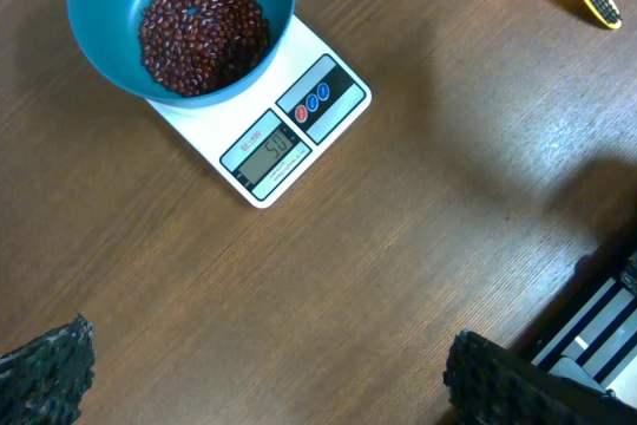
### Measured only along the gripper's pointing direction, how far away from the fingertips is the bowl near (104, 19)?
27.2 centimetres

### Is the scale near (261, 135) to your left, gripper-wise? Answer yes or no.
yes

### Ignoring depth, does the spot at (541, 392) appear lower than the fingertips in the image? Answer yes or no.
yes

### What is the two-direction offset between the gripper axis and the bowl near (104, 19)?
13.9 centimetres to the left, 7.8 centimetres up

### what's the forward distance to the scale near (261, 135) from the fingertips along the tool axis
27.4 centimetres

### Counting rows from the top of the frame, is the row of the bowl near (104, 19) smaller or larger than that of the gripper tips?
smaller

